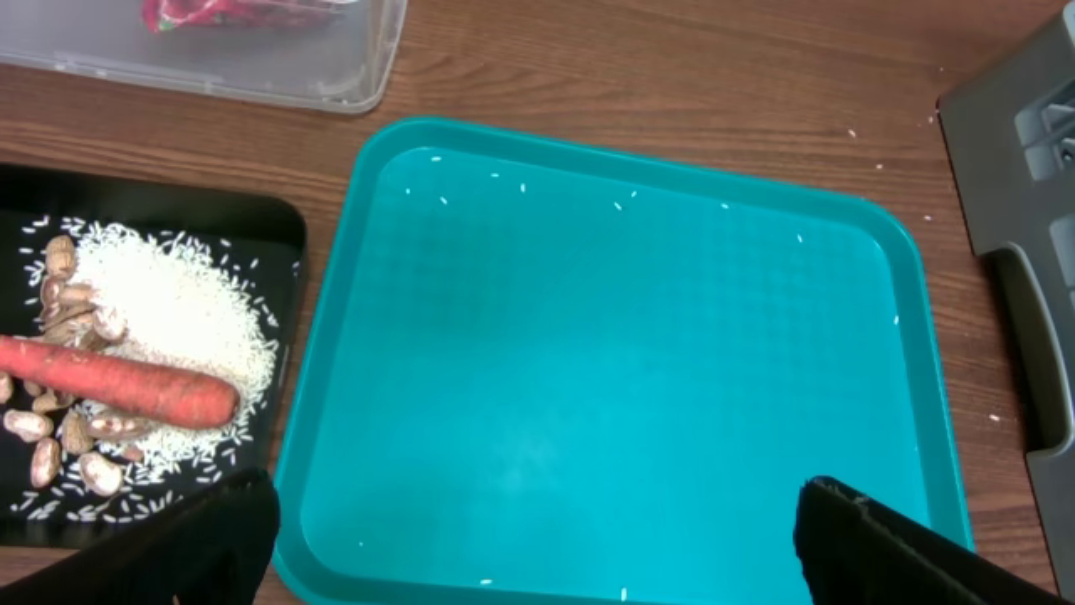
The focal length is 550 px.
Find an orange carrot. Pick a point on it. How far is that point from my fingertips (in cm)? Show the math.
Where the fingertips would meet: pixel (533, 497), depth: about 9.5 cm
Orange carrot: pixel (173, 395), depth: about 27.8 cm
Ahead = object depth - fingertip depth = 27.8 - 9.5 = 18.3 cm
Right of the fingertips: about -18.6 cm
Down from the fingertips: about 1.3 cm
Straight-line distance = sqrt(ahead^2 + right^2 + down^2) = sqrt(18.3^2 + (-18.6)^2 + 1.3^2) = 26.1 cm
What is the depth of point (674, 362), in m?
0.357
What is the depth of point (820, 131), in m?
0.454
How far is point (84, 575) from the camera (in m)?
0.058
